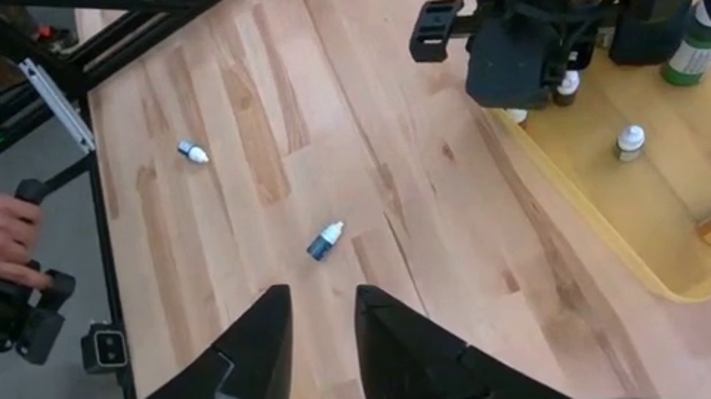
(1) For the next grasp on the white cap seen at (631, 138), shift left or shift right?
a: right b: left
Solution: a
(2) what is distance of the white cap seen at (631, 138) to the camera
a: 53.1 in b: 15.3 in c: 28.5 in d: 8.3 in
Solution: b
